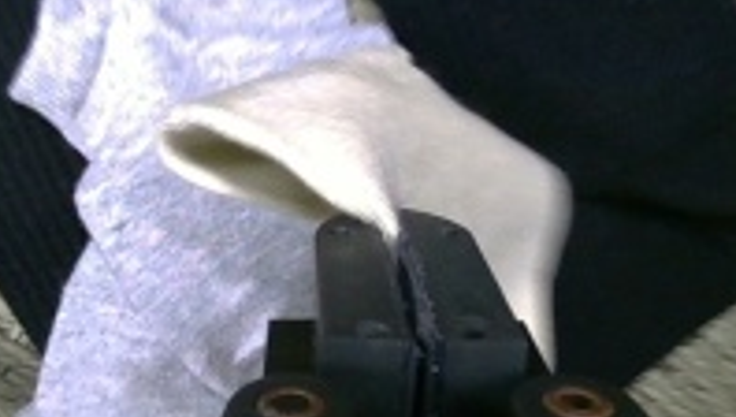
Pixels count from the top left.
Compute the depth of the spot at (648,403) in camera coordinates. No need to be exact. 188 mm
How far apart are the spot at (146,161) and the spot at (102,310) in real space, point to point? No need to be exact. 32 mm
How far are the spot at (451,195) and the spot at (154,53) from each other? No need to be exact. 67 mm
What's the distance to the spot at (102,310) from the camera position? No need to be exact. 161 mm
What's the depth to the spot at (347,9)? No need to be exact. 181 mm
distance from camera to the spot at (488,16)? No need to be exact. 179 mm
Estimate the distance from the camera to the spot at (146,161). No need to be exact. 156 mm
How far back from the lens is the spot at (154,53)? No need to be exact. 163 mm
